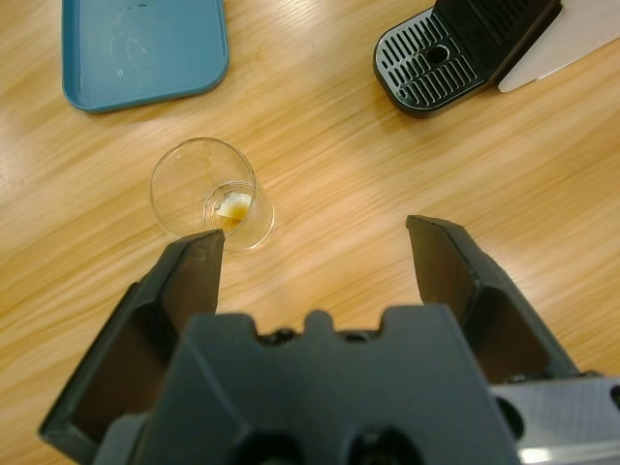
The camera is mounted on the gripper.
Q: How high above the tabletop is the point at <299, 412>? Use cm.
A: It's 21.9 cm up.
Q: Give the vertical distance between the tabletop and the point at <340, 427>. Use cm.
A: Its height is 22.1 cm.
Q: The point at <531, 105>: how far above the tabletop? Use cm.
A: It's 0.0 cm up.
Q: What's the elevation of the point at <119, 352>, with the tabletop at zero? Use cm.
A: It's 19.7 cm up.
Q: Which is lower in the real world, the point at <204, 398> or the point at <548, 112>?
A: It's the point at <548, 112>.
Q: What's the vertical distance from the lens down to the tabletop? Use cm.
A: The camera is at 26.4 cm.
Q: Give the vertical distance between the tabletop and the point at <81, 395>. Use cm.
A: Its height is 20.8 cm.
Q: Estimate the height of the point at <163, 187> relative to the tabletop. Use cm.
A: It's 7.6 cm up.
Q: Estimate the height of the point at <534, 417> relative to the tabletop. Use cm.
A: Its height is 21.5 cm.
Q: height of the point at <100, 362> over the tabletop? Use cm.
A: Its height is 20.3 cm.
